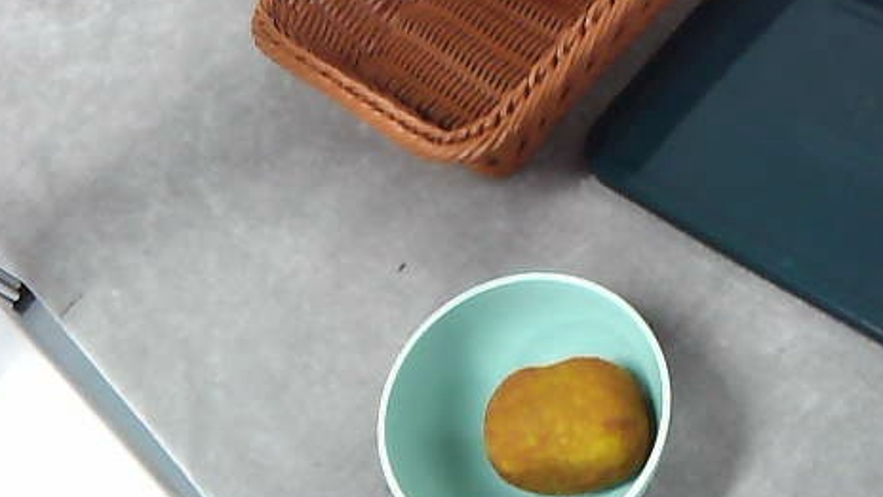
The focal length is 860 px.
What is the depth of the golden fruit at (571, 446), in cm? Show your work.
True span ~ 5.5 cm
Edges: (555, 363), (581, 493)
Span in the image = sqrt((581 - 555)**2 + (493 - 363)**2) = 133 px
Distance from the camera = focal length * true span / span in the image = 860 * 5.5 / 133 = 35.6 cm
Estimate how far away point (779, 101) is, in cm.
42.5
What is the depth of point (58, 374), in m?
0.492
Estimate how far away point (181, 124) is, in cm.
55.4
